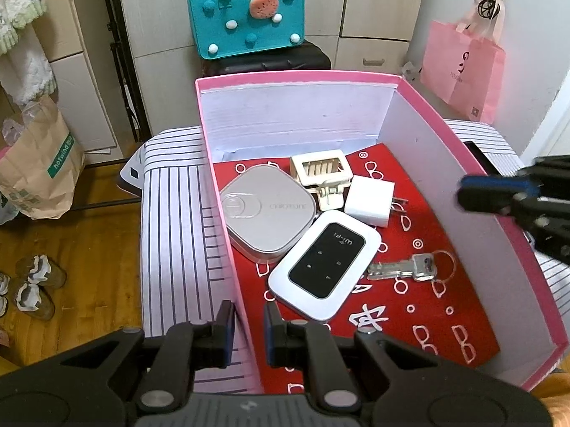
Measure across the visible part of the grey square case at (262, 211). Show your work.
Real size ≈ 7.5 cm
Edges: (229, 182), (296, 241)
Apparent size = √((296 − 229)² + (241 − 182)²) = 89 px
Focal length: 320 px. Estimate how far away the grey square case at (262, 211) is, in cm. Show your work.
Distance from the camera = focal length × real size / apparent size = 320 × 7.5 / 89 = 27.0 cm
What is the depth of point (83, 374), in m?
0.064
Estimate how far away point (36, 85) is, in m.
0.782
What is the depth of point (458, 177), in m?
0.221
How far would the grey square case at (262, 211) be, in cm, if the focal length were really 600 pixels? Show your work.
Distance from the camera = focal length × real size / apparent size = 600 × 7.5 / 89 = 50.6 cm
